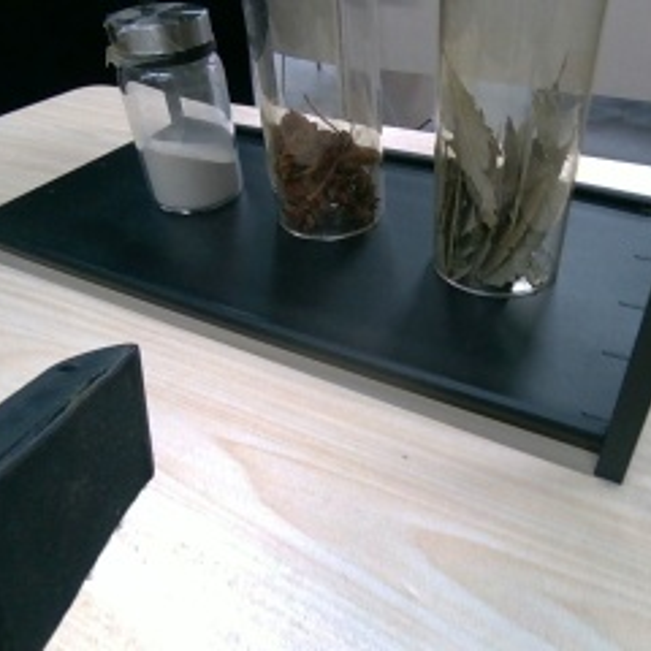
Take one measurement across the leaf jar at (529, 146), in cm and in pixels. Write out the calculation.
Physical size ~ 6.0 cm
Edges: (438, 143), (579, 149)
Size in pixels = sqrt((579 - 438)**2 + (149 - 143)**2) = 141 px
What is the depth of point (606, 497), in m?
0.210
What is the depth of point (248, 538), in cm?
20.1
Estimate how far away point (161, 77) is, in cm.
31.5
